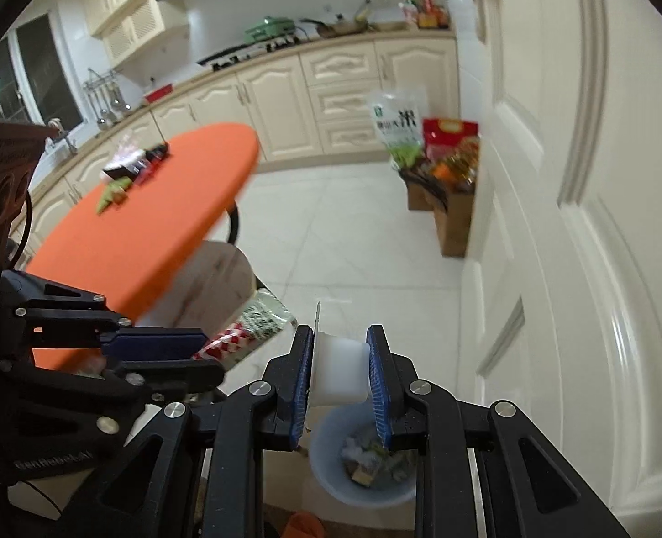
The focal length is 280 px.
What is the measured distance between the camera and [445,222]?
94.1cm

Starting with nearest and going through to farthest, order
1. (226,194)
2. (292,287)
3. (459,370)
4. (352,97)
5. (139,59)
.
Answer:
(226,194) → (459,370) → (292,287) → (352,97) → (139,59)

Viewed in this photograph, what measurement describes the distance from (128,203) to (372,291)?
84.6cm

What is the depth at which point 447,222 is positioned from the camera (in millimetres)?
919

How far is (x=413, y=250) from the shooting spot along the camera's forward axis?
109.7 cm

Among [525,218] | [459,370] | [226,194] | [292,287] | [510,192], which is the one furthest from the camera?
[292,287]

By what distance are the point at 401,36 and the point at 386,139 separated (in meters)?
0.585

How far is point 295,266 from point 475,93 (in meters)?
1.073

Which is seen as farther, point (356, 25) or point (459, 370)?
point (356, 25)

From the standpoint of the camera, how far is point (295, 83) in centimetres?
132.6

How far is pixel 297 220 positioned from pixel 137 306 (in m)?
1.235

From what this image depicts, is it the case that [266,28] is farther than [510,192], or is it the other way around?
[266,28]

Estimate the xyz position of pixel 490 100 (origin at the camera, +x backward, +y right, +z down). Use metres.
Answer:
(-0.403, 0.304, -0.321)

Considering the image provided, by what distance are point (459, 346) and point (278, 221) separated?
1.032 m

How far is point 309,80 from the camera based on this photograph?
4.260ft

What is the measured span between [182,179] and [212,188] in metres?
0.079

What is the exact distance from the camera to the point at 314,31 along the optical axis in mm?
1325

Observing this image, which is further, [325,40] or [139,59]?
[139,59]

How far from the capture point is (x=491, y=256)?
1.750ft

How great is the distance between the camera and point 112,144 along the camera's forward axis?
127.4cm

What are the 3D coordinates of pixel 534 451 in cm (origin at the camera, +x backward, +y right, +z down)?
(-4.7, 5.2, 4.8)

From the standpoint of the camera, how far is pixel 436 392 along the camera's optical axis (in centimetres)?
7.6

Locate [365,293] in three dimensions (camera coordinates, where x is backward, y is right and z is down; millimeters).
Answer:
(-1015, 125, 89)
